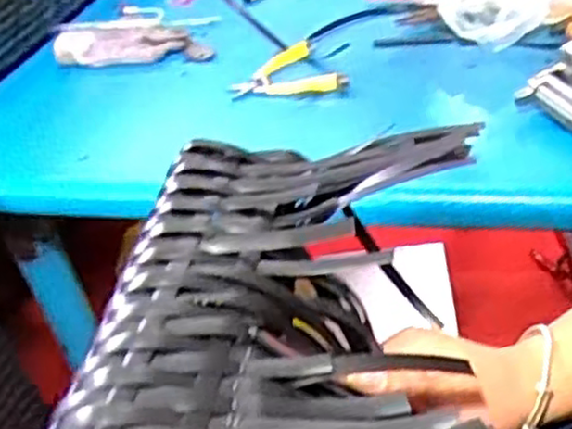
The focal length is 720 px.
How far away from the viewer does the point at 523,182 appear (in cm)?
64.7

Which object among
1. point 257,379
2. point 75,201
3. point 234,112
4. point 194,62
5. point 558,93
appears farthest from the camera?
point 194,62

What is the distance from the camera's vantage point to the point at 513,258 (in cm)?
128.4

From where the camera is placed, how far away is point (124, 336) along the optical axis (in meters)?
0.292

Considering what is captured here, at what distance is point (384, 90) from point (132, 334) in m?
0.616

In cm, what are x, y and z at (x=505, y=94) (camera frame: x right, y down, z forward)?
(24.1, -13.1, 78.2)

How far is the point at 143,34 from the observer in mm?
1053

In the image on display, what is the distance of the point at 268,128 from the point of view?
88.0 centimetres

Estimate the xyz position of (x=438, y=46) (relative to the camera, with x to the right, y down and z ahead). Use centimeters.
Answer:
(18.8, -20.6, 89.2)

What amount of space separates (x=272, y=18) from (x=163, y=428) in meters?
0.859

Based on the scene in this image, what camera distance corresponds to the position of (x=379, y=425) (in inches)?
10.53

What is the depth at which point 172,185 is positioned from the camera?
0.380m

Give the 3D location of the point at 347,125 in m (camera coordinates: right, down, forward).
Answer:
(0.076, -0.107, 0.886)

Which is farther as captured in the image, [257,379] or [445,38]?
[445,38]

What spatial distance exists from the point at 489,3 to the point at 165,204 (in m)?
0.633

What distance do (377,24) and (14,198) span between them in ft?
1.633

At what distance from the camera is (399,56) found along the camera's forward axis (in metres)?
0.890

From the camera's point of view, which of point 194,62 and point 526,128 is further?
point 194,62

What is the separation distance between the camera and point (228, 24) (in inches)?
41.23

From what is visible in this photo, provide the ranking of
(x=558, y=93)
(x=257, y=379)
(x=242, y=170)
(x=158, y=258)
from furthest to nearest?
(x=558, y=93), (x=242, y=170), (x=158, y=258), (x=257, y=379)

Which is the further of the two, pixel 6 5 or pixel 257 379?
pixel 6 5

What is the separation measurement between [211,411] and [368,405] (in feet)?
0.203

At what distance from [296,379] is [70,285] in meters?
0.758
